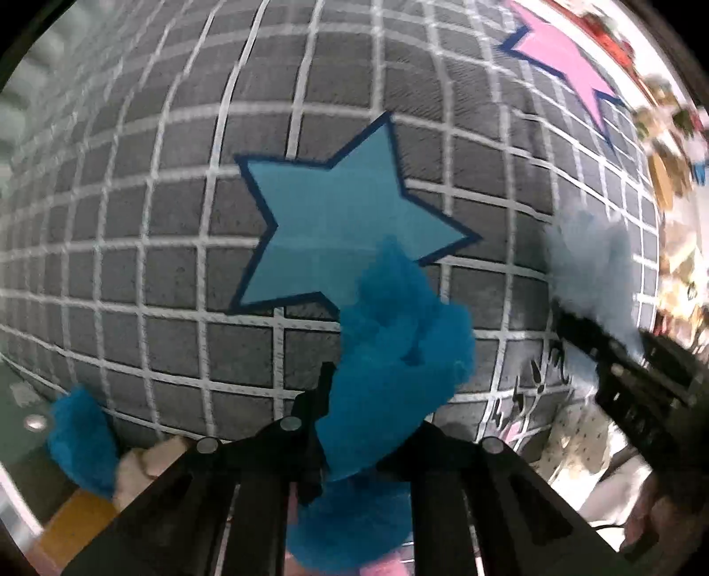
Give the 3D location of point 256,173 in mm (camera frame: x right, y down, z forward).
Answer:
(-45, -63, 119)

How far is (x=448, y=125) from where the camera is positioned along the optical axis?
122 mm

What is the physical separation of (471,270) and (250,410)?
14.1 cm

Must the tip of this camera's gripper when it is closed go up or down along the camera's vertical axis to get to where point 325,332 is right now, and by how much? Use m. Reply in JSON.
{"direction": "up", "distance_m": 0.020}

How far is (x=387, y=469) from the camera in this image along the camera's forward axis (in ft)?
0.240

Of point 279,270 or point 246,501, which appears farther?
point 279,270

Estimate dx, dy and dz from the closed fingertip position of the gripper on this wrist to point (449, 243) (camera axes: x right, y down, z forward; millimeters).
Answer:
(52, -65, 0)

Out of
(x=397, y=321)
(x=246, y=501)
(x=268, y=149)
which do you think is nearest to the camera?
(x=246, y=501)

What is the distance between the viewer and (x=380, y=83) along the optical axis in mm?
116

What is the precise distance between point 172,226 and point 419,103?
0.496 ft

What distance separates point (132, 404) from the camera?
126 mm

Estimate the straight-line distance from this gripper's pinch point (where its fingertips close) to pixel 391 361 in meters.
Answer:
0.063

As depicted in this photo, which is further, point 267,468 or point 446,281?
point 446,281

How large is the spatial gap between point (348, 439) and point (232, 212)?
0.369ft

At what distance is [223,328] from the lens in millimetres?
126

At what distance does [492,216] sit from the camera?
130 mm

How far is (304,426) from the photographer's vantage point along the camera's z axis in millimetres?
79

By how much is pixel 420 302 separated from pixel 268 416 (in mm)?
103

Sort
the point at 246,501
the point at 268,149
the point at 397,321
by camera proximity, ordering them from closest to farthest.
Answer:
the point at 246,501 → the point at 397,321 → the point at 268,149

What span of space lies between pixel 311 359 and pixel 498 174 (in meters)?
0.147

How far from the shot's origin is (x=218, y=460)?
6.1 centimetres

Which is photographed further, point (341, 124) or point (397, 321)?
point (341, 124)

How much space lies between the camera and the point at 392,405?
2.64 inches

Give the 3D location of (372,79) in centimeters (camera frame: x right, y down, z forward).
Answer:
(1.4, -12.5, 11.5)

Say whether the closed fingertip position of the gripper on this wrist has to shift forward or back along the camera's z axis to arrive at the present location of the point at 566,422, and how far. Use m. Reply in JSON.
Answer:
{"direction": "forward", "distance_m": 0.023}

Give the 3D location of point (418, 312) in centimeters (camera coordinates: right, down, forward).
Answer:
(2.2, 0.3, 8.2)

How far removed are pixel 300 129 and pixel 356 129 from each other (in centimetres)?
2.9
